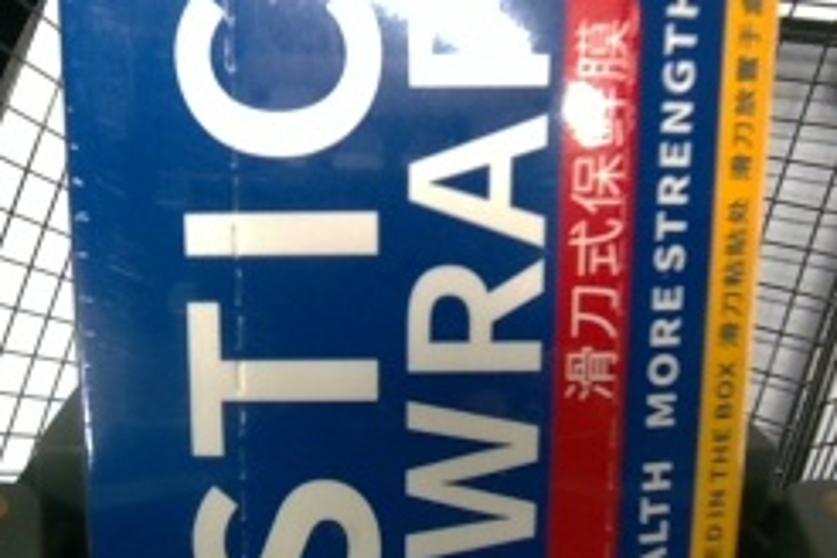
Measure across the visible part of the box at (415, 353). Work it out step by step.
Actual size ≈ 5.8 cm
Edge pixels: (83, 353), (746, 353)
Apparent size = 746 - 83 = 663 px
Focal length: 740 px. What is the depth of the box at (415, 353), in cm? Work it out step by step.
Depth = focal length * actual size / apparent size = 740 * 5.8 / 663 = 6.5 cm
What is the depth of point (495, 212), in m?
0.06
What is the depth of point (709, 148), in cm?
6.1
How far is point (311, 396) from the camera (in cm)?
6.5
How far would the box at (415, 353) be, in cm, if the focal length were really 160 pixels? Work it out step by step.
Depth = focal length * actual size / apparent size = 160 * 5.8 / 663 = 1.4 cm
